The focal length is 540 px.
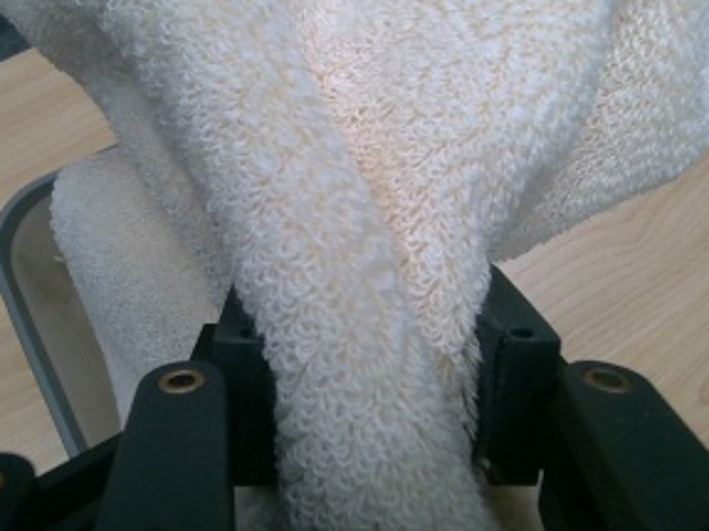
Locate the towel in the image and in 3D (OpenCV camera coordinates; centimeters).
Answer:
(379, 275), at (0.3, 0.1, 7.8)

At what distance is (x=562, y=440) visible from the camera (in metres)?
0.074

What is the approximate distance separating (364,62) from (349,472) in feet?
0.217

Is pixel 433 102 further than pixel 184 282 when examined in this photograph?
No

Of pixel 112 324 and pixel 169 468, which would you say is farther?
pixel 112 324

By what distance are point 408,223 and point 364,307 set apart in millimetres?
17

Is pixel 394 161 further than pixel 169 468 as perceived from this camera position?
Yes

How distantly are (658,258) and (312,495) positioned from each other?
35.3cm

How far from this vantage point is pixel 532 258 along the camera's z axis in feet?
1.170

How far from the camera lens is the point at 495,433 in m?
0.080

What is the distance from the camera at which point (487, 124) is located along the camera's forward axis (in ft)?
0.295

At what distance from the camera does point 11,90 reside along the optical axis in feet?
1.253

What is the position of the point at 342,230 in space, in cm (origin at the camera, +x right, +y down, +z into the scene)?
(-0.2, -0.5, 7.8)

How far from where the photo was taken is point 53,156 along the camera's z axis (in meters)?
0.364

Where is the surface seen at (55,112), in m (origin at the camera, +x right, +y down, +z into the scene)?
(-0.221, -0.114, 0.378)

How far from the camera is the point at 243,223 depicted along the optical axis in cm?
7.9

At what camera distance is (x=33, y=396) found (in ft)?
0.996

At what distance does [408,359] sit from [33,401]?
0.309m
